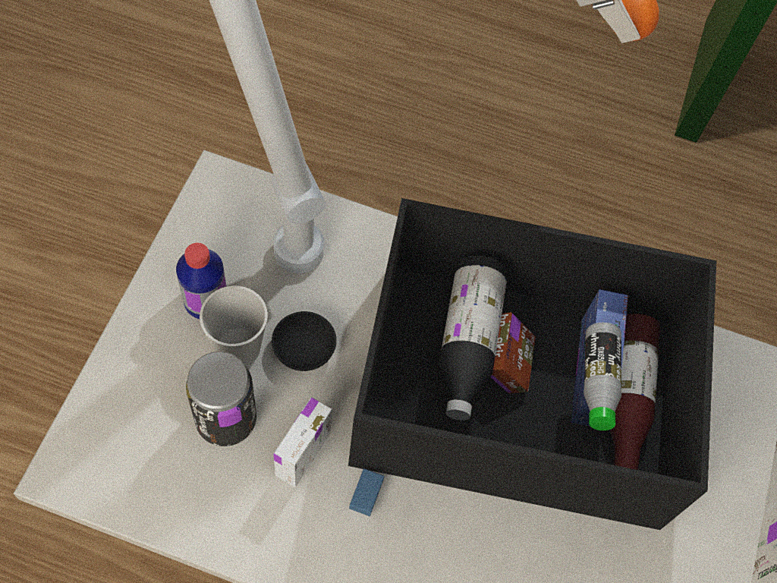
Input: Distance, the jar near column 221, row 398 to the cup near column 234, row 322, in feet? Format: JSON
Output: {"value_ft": 0.6}
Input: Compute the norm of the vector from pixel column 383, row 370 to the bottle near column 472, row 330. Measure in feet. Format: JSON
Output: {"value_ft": 0.5}
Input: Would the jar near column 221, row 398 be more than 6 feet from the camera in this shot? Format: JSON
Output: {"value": false}
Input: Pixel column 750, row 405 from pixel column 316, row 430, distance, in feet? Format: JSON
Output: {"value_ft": 1.9}
